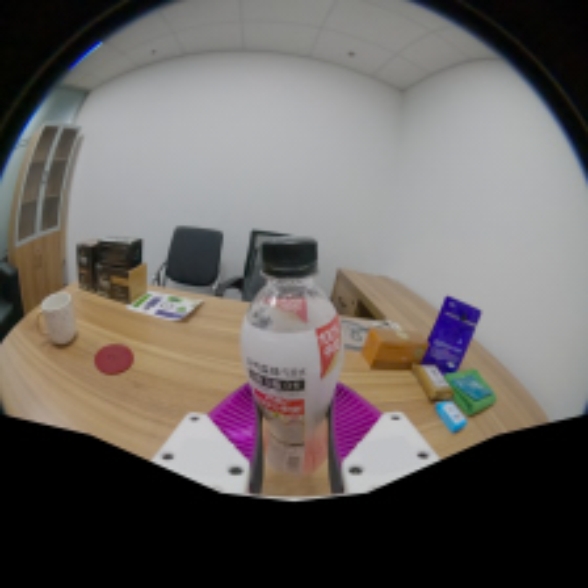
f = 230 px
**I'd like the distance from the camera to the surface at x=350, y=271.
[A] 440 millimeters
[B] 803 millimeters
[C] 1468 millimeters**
C

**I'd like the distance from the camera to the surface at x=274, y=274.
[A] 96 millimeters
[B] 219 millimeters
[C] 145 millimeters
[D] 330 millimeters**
A

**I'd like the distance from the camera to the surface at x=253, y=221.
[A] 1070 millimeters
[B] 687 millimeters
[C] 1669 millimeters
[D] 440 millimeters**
C

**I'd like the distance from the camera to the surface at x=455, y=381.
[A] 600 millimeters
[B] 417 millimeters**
B

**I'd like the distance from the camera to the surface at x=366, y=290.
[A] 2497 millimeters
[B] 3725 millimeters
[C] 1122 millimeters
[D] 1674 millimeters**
C

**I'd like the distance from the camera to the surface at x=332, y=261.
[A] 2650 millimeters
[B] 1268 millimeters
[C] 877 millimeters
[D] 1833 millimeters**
D

